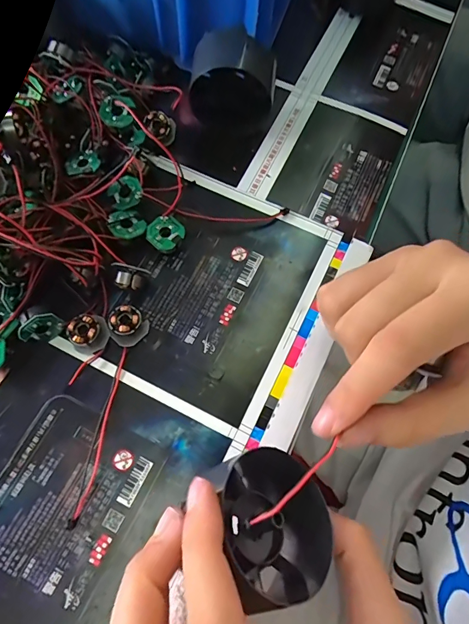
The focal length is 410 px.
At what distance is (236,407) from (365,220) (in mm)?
142

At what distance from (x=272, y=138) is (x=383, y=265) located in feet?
0.48

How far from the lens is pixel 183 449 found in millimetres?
203

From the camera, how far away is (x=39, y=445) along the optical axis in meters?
0.20

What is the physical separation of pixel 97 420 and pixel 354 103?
26.5cm

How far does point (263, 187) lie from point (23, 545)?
230mm

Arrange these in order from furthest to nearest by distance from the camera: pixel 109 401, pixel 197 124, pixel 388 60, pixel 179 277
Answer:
pixel 388 60, pixel 197 124, pixel 179 277, pixel 109 401

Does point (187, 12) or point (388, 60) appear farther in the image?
point (388, 60)

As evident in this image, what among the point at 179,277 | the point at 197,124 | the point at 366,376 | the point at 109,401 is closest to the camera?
the point at 366,376

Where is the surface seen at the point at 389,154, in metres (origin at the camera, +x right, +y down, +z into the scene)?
(0.102, -0.104, 0.271)

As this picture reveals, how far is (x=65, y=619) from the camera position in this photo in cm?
17.5

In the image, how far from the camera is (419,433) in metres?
0.15

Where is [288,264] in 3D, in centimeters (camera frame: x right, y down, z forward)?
(3.2, -2.8, 24.1)

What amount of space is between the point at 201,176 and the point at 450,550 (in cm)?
28.5

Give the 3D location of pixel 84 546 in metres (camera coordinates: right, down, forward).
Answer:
(-0.068, 0.106, 0.185)

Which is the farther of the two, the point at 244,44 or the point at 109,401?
the point at 244,44

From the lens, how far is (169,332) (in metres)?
0.22

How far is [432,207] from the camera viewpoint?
0.45 m

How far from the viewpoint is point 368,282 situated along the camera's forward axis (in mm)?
166

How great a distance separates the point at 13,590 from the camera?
0.585 feet

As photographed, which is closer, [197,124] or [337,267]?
[337,267]

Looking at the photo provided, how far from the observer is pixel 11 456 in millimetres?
197

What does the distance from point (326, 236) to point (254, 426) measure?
12.0 centimetres
